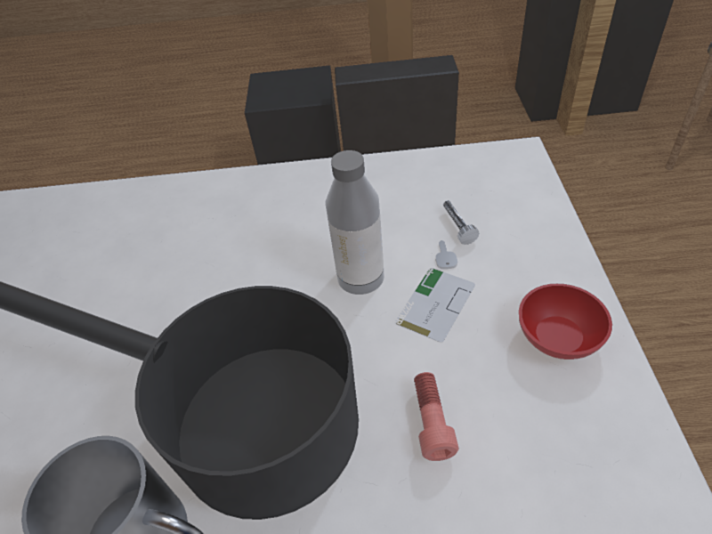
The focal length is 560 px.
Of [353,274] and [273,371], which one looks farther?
[353,274]

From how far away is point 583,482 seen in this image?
0.448 m

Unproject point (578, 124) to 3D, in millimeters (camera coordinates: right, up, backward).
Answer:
(867, 557, -2176)

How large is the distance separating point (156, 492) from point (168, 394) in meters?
0.103

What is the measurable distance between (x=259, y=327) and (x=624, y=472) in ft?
1.104

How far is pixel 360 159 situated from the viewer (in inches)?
19.72

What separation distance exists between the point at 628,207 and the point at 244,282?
168.3cm

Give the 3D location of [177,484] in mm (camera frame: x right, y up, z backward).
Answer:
(-152, -185, -475)

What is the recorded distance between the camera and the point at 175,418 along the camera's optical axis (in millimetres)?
496

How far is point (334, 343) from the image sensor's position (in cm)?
49.4

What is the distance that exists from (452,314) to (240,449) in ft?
0.798

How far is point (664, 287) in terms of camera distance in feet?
5.477

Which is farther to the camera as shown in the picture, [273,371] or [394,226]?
[394,226]

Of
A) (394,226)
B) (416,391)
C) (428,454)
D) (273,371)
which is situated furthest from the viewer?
(394,226)

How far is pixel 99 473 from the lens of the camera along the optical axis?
1.426 ft

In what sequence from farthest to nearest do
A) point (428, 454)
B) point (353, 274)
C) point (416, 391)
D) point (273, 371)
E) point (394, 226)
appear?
point (394, 226)
point (353, 274)
point (273, 371)
point (416, 391)
point (428, 454)

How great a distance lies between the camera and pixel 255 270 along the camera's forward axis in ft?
2.092

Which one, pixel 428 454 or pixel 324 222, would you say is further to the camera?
pixel 324 222

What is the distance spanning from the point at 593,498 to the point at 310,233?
1.321ft

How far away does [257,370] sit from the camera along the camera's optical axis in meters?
0.541

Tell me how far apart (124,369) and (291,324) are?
0.183 metres

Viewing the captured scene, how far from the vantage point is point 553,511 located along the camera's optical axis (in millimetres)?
435

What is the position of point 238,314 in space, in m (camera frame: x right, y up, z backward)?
(-0.108, -0.044, -0.511)
